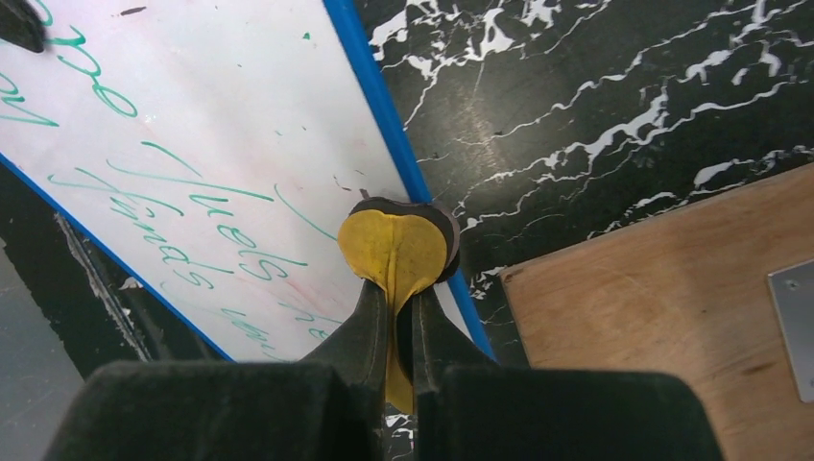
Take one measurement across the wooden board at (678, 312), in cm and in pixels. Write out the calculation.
True size ≈ 18.1 cm
Opposite edges: (514, 312), (775, 312)
Size in pixels = 775 − 514 = 261 px
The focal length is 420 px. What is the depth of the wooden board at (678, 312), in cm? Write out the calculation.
Distance from the camera = focal length × true size ÷ size in pixels = 420 × 18.1 ÷ 261 = 29.1 cm
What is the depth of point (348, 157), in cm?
13.9
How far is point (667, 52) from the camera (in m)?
0.27
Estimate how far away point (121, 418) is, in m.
0.03
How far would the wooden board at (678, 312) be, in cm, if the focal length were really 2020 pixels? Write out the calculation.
Distance from the camera = focal length × true size ÷ size in pixels = 2020 × 18.1 ÷ 261 = 140.1 cm
